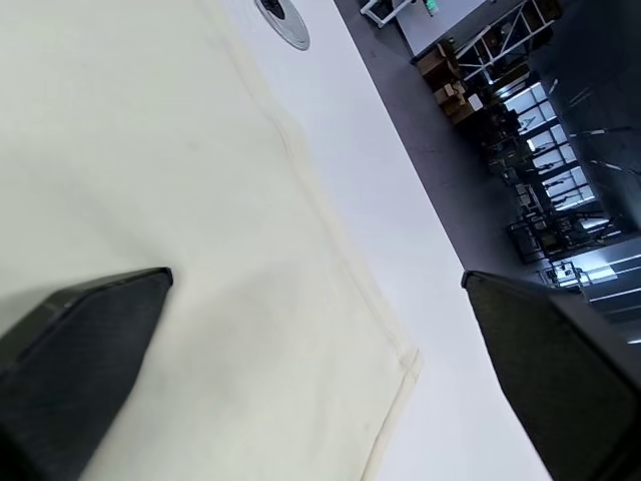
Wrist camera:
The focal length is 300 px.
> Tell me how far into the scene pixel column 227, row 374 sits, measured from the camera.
Approximately 104 mm.
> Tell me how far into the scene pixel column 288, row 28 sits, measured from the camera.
Approximately 248 mm.
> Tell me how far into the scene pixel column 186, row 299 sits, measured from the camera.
Approximately 103 mm.
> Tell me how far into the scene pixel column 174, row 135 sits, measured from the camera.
Approximately 124 mm.
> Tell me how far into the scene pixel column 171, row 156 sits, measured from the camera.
Approximately 119 mm.
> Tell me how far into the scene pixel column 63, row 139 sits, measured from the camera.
Approximately 92 mm.
